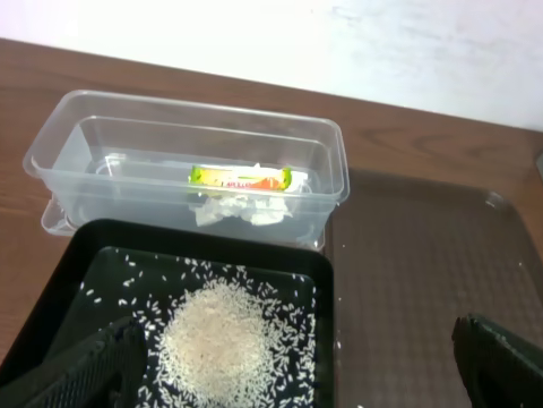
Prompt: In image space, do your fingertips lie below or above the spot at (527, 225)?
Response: Below.

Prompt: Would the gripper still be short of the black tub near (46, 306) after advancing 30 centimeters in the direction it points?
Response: No.

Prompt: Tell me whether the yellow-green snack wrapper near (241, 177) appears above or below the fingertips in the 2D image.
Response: Above.

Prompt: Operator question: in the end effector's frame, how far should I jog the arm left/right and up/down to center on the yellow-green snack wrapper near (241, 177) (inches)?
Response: 2.8 inches to the left; 4.1 inches down.

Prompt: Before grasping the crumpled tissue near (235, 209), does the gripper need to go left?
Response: Yes.

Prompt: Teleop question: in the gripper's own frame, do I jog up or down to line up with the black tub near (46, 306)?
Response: Down.

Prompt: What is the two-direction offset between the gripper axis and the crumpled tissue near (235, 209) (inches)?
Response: 2.6 inches to the left; 4.2 inches down.

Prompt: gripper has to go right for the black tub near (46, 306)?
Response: No.

